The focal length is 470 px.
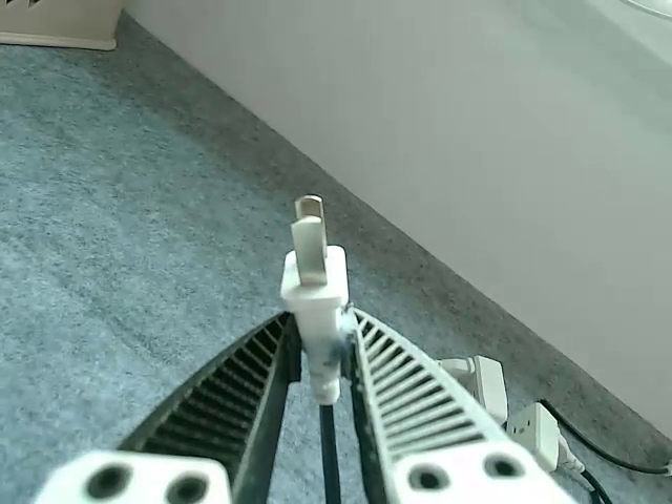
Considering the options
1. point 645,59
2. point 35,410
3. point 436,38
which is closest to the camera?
point 35,410

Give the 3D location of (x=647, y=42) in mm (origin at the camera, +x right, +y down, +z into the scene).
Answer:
(219, -148, 334)

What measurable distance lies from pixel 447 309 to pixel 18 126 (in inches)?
13.48

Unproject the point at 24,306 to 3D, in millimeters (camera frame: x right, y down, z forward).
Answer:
(-141, 24, 215)

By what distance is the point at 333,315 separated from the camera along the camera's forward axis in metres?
0.116

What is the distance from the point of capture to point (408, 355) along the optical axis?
0.107 m

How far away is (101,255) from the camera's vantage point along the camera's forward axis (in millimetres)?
258

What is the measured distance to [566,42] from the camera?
1.171 ft

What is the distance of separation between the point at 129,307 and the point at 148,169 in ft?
0.414

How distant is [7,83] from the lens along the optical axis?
0.320 m

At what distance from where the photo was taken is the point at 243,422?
90 millimetres

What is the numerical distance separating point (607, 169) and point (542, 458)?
0.761 feet

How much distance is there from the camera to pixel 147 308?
0.249 m

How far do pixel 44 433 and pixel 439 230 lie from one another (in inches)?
14.20

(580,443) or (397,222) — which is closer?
(580,443)

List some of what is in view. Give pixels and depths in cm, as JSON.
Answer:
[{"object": "wall", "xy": [473, 158], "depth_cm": 42.0}, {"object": "two-prong plug", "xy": [313, 282], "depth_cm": 11.4}]

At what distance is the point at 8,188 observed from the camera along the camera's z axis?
257mm

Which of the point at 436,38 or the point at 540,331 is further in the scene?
the point at 540,331
